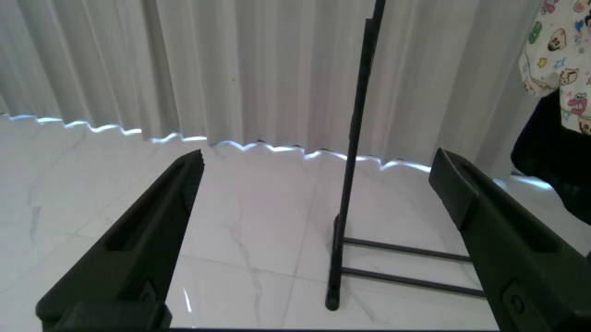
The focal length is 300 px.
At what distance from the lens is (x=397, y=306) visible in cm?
87.0

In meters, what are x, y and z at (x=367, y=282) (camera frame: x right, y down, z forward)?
(0.231, 0.363, 0.935)

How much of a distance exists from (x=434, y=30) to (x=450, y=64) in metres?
0.147

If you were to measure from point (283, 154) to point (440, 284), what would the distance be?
2.906 ft

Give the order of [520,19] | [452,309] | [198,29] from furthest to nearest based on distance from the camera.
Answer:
[198,29] → [520,19] → [452,309]

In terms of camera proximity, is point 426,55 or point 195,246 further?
point 426,55

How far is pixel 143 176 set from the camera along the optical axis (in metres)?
1.295

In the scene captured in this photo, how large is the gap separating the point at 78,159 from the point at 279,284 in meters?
1.117

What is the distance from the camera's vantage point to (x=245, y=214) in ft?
3.815

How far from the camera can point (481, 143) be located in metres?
1.316

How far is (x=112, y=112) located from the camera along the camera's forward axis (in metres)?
1.580

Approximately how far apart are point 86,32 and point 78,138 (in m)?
0.513

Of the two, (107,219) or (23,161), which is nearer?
(107,219)

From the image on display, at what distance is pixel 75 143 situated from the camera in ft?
4.816

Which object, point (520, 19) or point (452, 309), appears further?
point (520, 19)

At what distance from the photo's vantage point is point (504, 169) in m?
1.381

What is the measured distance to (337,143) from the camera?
4.969ft

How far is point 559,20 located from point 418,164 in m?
0.865

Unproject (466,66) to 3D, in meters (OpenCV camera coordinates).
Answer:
(0.697, -0.403, 1.193)

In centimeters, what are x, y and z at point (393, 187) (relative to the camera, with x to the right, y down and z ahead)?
(45.6, 9.4, 135.8)

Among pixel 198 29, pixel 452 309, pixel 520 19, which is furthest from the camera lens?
pixel 198 29

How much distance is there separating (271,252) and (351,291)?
289 millimetres

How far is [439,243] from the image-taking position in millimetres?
1100
